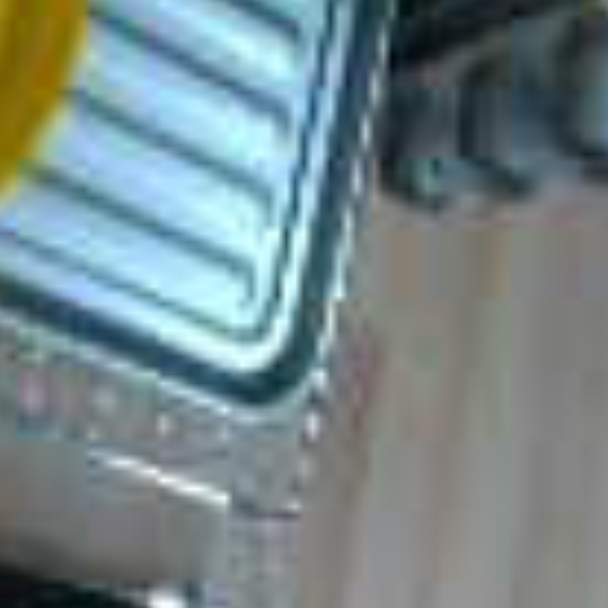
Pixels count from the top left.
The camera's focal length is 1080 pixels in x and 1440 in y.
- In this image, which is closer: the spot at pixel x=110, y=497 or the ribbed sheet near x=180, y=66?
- The ribbed sheet near x=180, y=66
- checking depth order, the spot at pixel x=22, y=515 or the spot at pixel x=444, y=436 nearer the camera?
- The spot at pixel x=22, y=515
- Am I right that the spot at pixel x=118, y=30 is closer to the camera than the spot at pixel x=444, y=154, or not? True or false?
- True
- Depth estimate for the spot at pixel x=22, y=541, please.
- About 44.8 centimetres
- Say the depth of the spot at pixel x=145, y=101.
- About 37.7 centimetres
